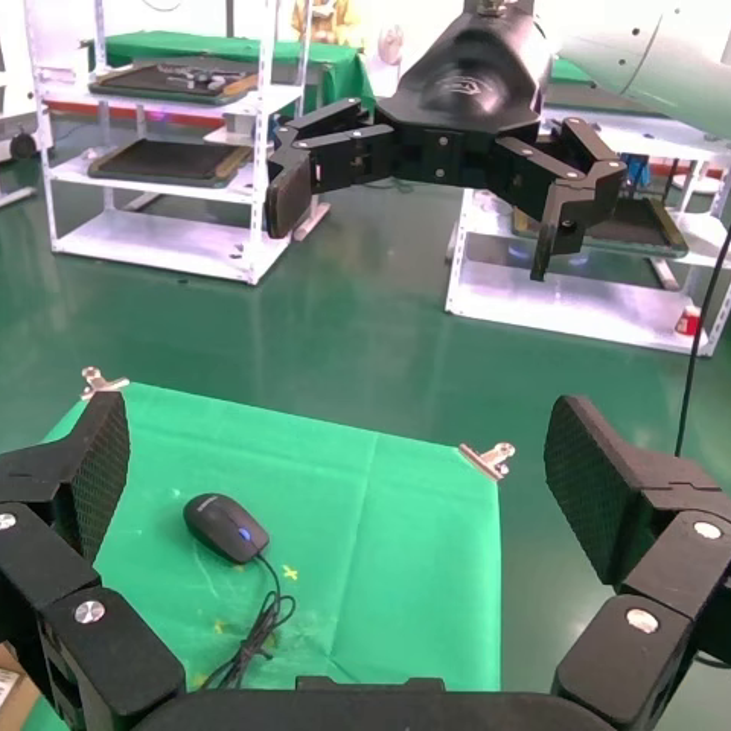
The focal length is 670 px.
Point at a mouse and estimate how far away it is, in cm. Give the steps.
Location: (226, 529)
Edge pixels: (195, 498), (253, 556)
Size in pixels = √((253 - 195)² + (556 - 498)²) = 82 px
Real size ≈ 8.8 cm
Depth = focal length × real size / size in pixels = 670 × 8.8 / 82 = 71.9 cm
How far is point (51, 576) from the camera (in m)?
0.093
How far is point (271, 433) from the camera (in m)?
0.869
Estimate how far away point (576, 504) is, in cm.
14.0
